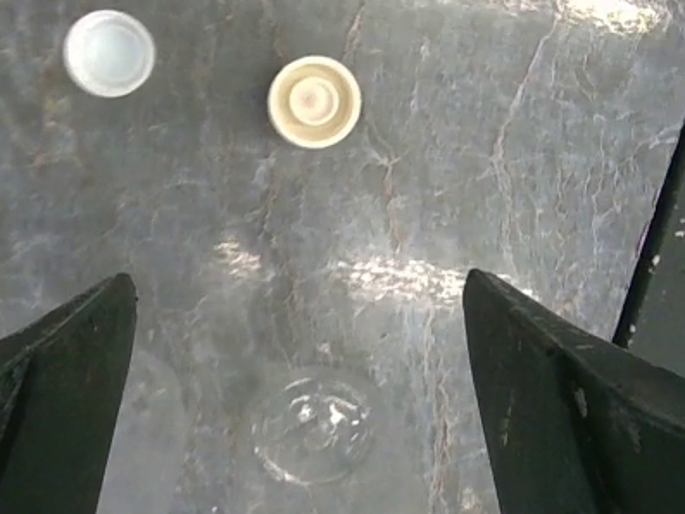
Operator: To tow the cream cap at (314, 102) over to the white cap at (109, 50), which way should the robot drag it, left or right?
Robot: left
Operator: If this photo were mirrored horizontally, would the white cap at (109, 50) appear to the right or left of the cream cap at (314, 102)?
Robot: right
